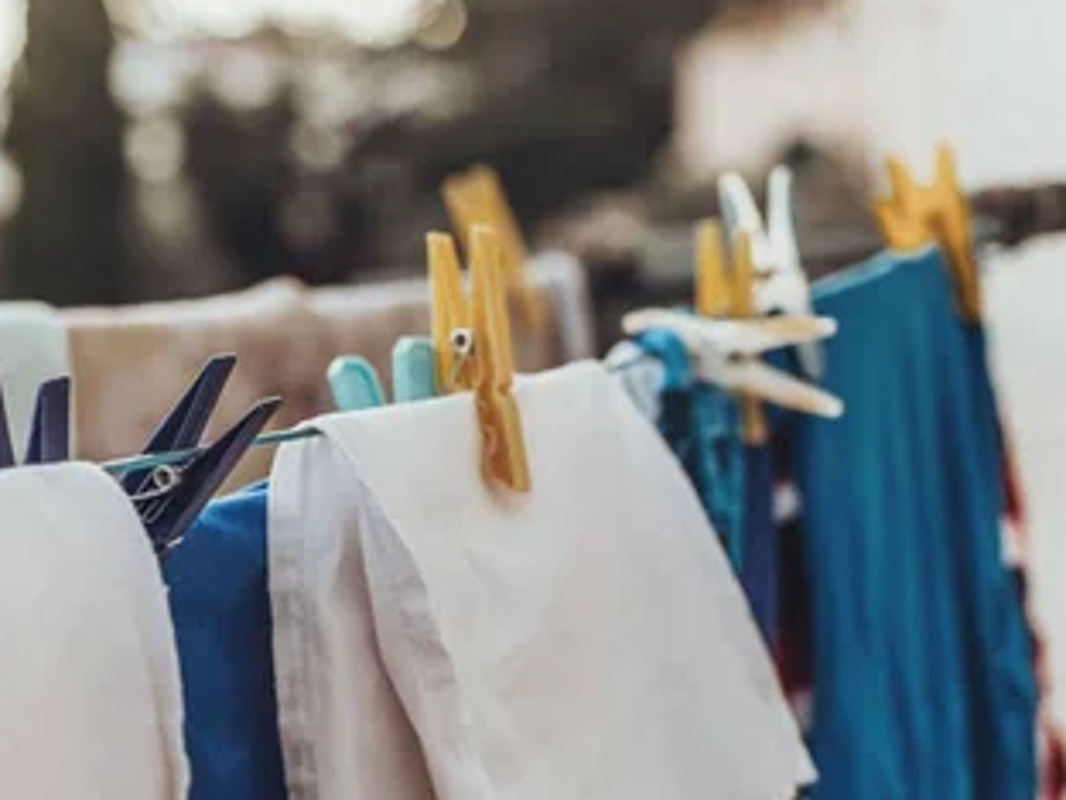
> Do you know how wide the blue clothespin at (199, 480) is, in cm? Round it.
1 centimetre.
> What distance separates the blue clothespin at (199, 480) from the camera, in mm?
687 millimetres.
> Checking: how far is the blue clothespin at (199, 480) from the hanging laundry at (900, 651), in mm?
428 millimetres.
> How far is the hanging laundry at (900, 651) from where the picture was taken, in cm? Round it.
104 centimetres.
